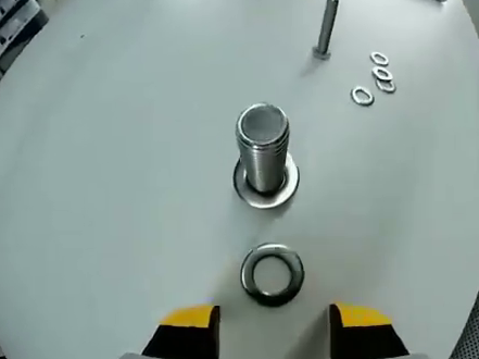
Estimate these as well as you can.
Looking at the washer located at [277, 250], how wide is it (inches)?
The width of the washer located at [277, 250] is 1.4 inches.
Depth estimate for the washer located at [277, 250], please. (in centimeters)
The z-distance from the camera to the washer located at [277, 250] is 13.2 centimeters.
